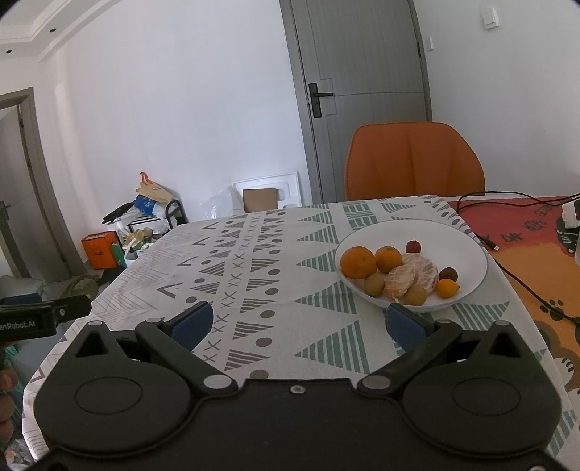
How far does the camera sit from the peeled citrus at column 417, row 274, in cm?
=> around 31.7 cm
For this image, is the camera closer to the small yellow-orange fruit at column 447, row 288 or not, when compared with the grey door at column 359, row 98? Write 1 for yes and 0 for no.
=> 1
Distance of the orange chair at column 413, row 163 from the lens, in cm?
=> around 81.2 cm
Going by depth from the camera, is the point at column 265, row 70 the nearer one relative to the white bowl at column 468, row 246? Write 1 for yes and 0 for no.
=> 0
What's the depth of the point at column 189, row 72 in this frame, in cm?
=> around 151.0 cm
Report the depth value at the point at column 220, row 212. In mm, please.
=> around 1748 mm
